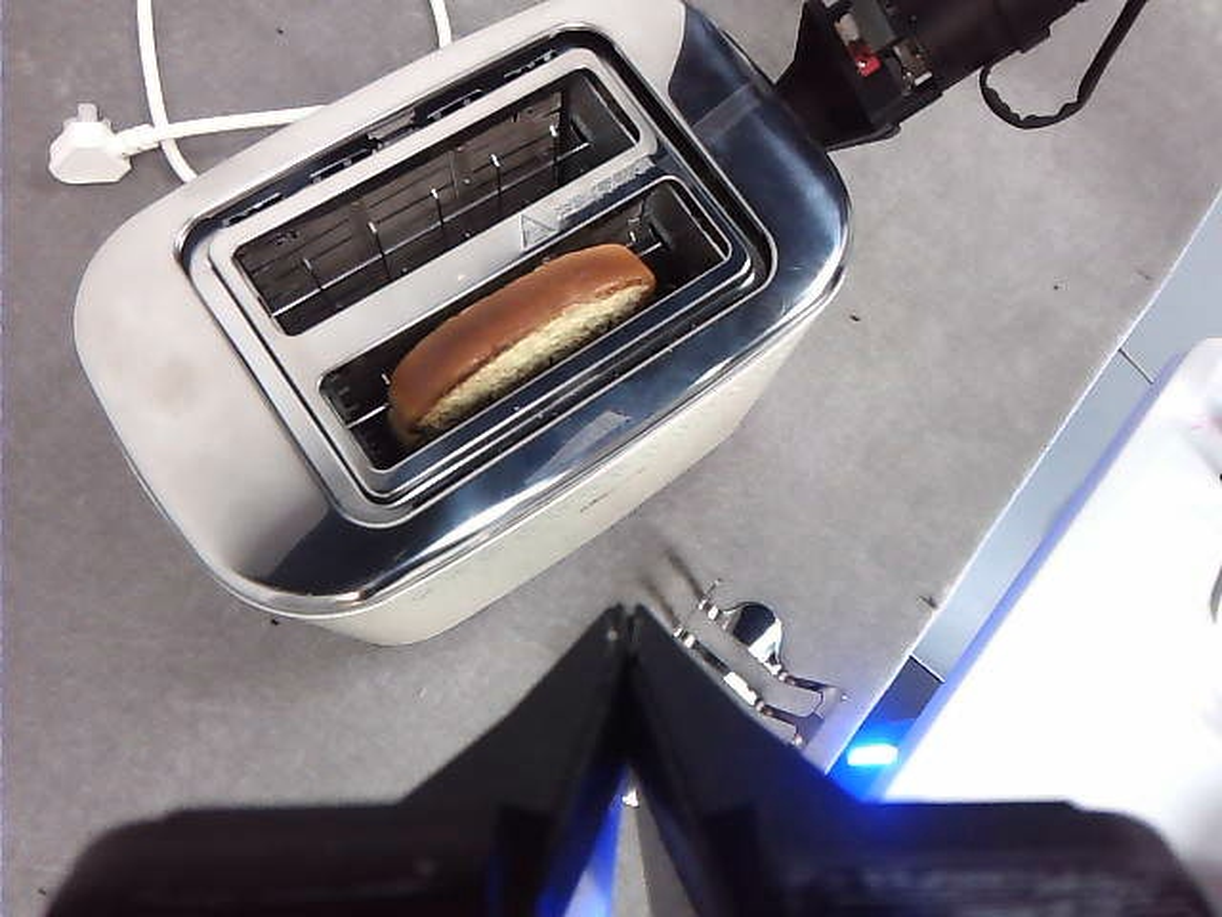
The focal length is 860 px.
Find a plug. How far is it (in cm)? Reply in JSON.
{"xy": [90, 153], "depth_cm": 45.9}
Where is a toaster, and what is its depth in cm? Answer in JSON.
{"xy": [252, 310], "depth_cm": 27.3}
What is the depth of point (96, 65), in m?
0.496
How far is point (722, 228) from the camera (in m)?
0.301
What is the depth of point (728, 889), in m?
0.063
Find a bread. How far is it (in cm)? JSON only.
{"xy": [554, 310], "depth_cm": 26.5}
